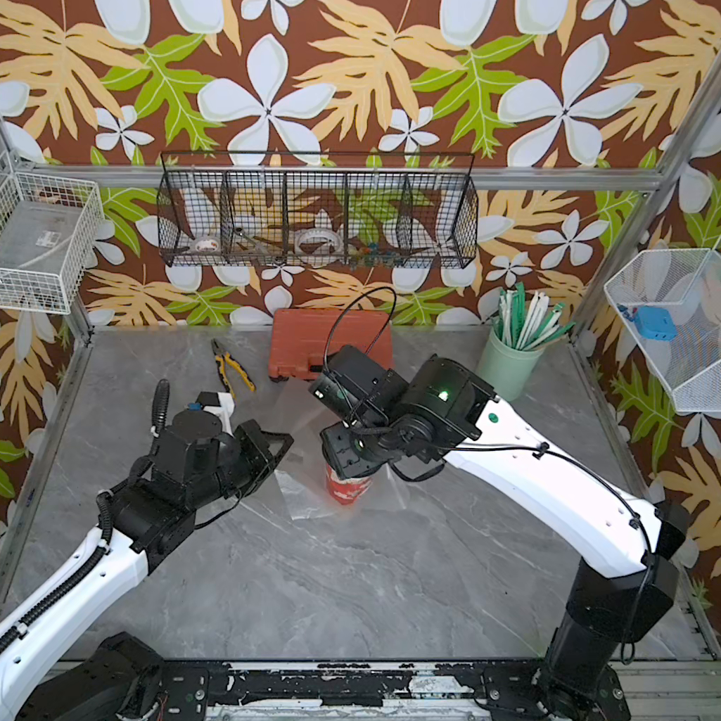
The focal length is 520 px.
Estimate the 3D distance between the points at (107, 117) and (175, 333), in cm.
49.1
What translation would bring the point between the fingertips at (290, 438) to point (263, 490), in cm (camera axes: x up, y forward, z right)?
-6.7, -4.2, -3.7
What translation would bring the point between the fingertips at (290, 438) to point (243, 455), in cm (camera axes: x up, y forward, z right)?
-1.1, -9.4, -5.9
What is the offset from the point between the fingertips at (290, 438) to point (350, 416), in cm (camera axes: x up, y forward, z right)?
4.9, -23.3, 6.6
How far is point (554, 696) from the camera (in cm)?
65.5
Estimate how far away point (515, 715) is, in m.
0.74
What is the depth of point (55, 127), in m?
0.90
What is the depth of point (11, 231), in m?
0.89
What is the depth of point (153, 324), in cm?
126.8
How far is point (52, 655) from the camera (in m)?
0.46
